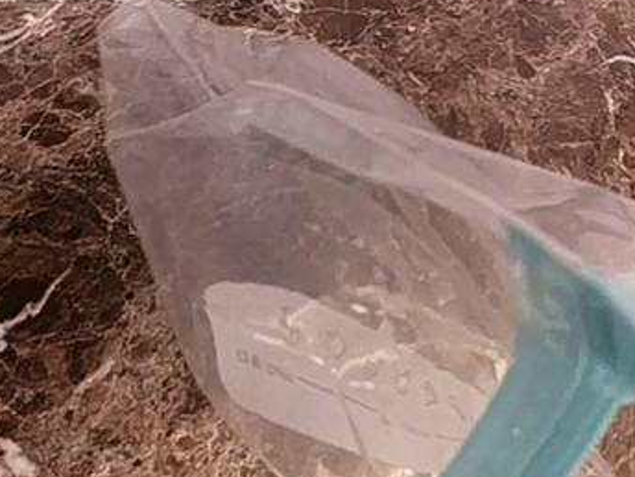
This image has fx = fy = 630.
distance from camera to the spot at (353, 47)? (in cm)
29.7
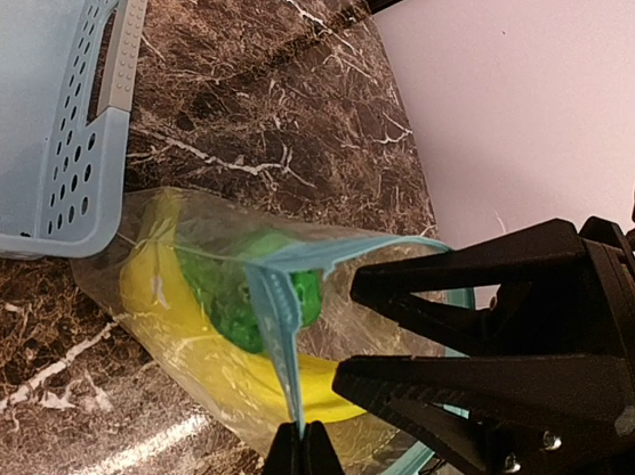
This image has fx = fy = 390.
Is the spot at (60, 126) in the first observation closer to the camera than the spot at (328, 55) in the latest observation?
Yep
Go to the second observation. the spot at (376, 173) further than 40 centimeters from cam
Yep
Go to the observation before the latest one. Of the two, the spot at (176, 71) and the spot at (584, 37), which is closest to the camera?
spot at (176, 71)
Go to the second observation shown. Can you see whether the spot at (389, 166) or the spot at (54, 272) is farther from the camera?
spot at (389, 166)
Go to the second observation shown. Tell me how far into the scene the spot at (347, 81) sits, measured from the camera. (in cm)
51.9
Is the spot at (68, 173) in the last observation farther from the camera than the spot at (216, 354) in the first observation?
Nope
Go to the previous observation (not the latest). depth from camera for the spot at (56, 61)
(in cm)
23.3
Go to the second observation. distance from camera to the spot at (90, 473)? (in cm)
16.7
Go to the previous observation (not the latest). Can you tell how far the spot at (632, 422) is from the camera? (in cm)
31.0
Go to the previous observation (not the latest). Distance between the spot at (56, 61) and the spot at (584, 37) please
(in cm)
32.9
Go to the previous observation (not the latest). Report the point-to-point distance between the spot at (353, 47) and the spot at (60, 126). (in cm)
14.4
